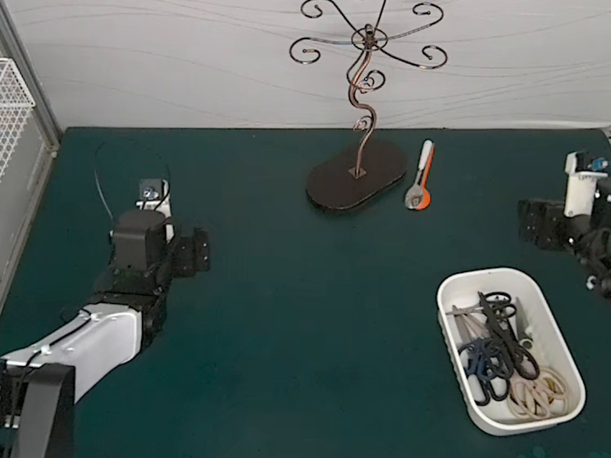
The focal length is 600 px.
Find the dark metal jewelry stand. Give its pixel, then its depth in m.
(367, 42), 0.923 m
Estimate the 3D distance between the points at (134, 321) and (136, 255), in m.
0.092
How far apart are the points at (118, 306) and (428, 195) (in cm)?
64.4
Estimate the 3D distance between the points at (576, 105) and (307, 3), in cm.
60.9
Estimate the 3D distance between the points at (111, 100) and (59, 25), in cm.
18.8
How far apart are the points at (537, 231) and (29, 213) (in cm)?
93.0
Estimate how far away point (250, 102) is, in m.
1.212
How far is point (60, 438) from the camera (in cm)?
46.2
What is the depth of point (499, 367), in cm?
88.4
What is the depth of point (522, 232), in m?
0.872
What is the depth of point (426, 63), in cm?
87.6
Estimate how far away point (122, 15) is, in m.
1.042
